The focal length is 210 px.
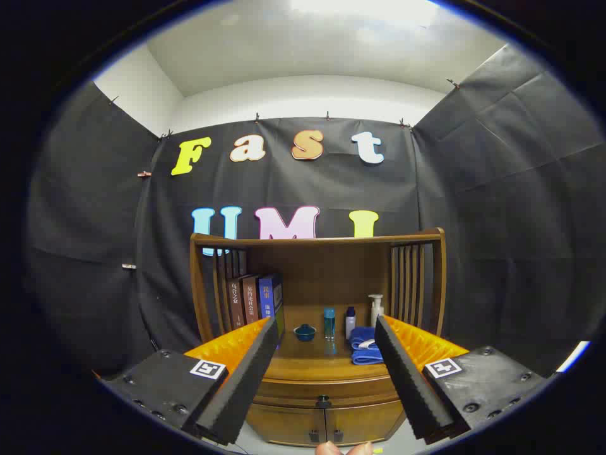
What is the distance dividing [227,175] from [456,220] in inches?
51.84

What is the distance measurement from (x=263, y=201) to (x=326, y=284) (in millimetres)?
640

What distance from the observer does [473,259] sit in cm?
69.3

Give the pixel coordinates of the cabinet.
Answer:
[324,423]

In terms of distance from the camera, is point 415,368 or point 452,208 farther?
point 452,208

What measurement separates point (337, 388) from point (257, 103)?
1983mm

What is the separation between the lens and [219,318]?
1.536ft

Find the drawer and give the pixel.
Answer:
(324, 391)

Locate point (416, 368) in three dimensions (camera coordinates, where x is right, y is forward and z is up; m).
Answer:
(0.049, 0.060, -0.073)

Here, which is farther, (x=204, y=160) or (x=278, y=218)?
(x=204, y=160)

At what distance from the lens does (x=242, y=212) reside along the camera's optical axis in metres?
1.10

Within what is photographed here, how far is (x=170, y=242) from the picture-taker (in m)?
1.07

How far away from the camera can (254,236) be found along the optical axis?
1.06 meters

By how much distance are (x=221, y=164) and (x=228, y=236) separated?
1.765 feet

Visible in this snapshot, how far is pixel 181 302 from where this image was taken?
104.2 centimetres

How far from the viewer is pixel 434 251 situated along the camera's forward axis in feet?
1.29

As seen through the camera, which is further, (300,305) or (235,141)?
(235,141)

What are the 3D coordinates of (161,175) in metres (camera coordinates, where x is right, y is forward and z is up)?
(-1.033, 1.195, 0.431)

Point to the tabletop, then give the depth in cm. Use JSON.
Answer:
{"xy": [310, 363], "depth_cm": 44.0}

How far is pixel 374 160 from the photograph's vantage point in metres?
1.18
